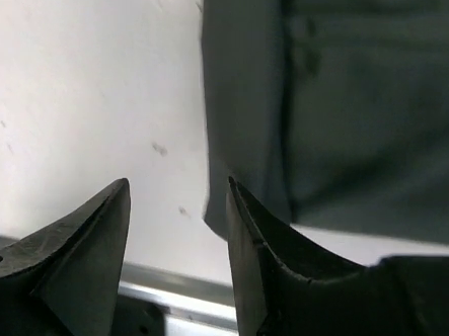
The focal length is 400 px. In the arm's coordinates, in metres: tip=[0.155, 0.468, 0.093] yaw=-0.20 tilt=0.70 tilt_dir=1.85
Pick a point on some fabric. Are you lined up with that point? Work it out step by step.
Fabric: pixel (355, 15)
Going straight down, the gripper lands at: (228, 146)
Gap right in the picture ≈ 0.056 m
Gap up in the picture ≈ 0.065 m
Picture right, in the arm's axes = (cos(yaw), sin(yaw)) = (cos(-0.20), sin(-0.20)) = (0.980, -0.199)
Picture up, in the arm's axes = (-sin(yaw), cos(yaw)) = (0.199, 0.980)
Move = gap right × picture right + gap up × picture up = 0.056 × (0.980, -0.199) + 0.065 × (0.199, 0.980) = (0.068, 0.053) m
Goal = tip + move = (0.155, 0.468) + (0.068, 0.053) = (0.223, 0.521) m
Length of the move = √(0.068² + 0.053²) = 0.086 m
Lined up (within 0.02 m)? 0.086 ≥ 0.02, so no
